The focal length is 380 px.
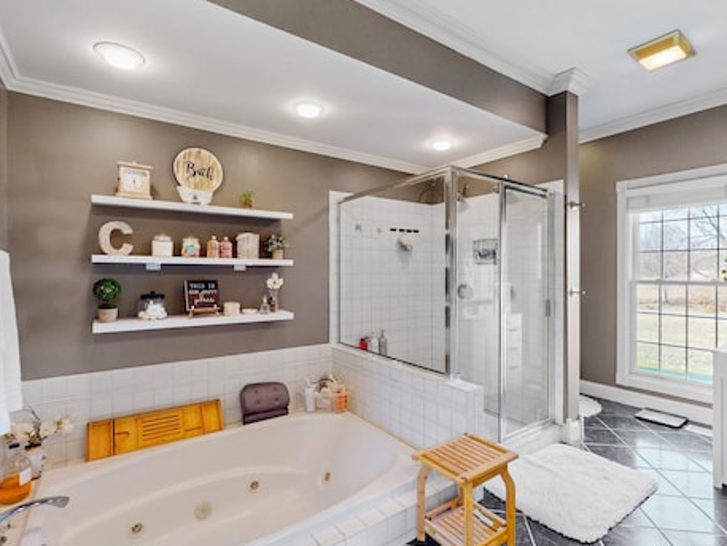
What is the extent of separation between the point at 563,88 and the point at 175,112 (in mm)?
2652

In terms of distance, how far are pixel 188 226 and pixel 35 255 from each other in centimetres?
78

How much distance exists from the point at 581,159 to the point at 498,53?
1.94m

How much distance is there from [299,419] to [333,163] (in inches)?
77.9

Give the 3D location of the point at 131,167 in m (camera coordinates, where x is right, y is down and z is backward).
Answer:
(-1.34, -0.61, -2.25)

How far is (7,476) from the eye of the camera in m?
1.79

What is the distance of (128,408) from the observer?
92.7 inches

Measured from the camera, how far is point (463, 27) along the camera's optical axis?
85.5 inches

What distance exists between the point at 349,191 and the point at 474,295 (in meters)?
1.34

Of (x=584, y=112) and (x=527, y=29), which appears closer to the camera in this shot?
(x=527, y=29)

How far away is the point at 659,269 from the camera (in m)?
3.42

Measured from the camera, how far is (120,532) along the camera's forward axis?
1.99 meters

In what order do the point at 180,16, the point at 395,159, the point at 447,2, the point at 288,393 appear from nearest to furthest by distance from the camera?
the point at 180,16 < the point at 447,2 < the point at 288,393 < the point at 395,159

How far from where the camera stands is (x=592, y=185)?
3.71 m

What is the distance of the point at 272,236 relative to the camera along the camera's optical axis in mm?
2786

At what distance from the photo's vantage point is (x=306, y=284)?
301 centimetres

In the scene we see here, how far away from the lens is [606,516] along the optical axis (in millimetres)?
1942

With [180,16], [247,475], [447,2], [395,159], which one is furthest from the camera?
[395,159]

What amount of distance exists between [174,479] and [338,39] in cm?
252

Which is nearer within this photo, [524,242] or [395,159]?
[524,242]

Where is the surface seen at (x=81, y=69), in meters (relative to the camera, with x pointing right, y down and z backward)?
(-1.41, -1.03, -1.97)

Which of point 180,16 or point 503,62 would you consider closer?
point 180,16

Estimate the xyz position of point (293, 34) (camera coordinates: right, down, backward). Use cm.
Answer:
(-31, -106, -171)
